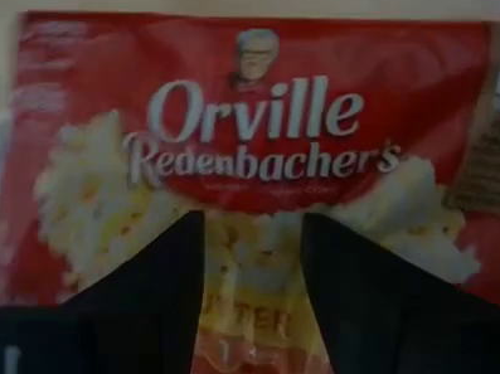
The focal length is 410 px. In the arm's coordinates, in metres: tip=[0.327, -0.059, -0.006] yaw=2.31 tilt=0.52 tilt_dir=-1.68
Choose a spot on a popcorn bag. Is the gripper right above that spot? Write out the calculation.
Popcorn bag: at (251, 158)
Spot straight below the gripper: (259, 232)
Gap right in the image ≈ 0.000 m
Gap up in the image ≈ 0.019 m
Image right, in the arm's axes = (cos(yaw), sin(yaw)) = (cos(2.31), sin(2.31)) = (-0.674, 0.739)
Image up, in the arm's axes = (-sin(yaw), cos(yaw)) = (-0.739, -0.674)
Move = gap right × image right + gap up × image up = 0.000 × (-0.674, 0.739) + 0.019 × (-0.739, -0.674) = (-0.014, -0.013) m
Goal = tip + move = (0.327, -0.059) + (-0.014, -0.013) = (0.313, -0.072) m
Length of the move = √((-0.014)² + (-0.013)²) = 0.019 m
Lined up (within 0.02 m)? 0.019 < 0.02, so yes
